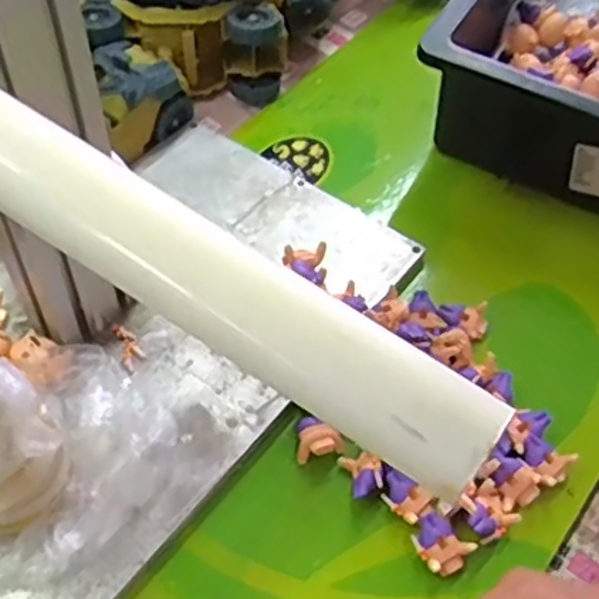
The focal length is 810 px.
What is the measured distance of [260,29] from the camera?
601 millimetres

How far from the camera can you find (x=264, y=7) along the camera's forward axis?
2.014ft

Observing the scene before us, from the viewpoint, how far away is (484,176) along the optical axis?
59.1 centimetres

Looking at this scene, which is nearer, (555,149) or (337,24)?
(555,149)

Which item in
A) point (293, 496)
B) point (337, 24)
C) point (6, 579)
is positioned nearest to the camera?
point (6, 579)

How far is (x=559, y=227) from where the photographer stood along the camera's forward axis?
1.854 ft

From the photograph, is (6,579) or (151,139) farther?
(151,139)

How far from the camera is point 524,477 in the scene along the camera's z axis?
426 millimetres

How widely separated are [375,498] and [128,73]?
0.332 meters

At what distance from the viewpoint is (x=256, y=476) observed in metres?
0.440

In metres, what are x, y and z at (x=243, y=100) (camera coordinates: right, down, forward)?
(-0.042, -0.152, 0.642)

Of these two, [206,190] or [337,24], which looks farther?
[337,24]

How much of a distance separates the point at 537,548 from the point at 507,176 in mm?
280

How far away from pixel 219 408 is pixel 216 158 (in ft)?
0.679

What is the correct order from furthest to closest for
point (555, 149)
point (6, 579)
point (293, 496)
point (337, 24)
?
point (337, 24) > point (555, 149) > point (293, 496) > point (6, 579)

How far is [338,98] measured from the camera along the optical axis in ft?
2.126

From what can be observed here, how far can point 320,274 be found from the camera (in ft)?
1.656

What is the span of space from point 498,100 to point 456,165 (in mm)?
71

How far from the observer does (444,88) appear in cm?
56.1

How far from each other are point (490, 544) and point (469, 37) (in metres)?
0.414

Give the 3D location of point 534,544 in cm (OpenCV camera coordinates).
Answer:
(12.8, 13.3, 42.2)

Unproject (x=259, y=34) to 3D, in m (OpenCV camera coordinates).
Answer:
(-0.028, -0.189, 0.603)

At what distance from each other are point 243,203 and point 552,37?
290mm
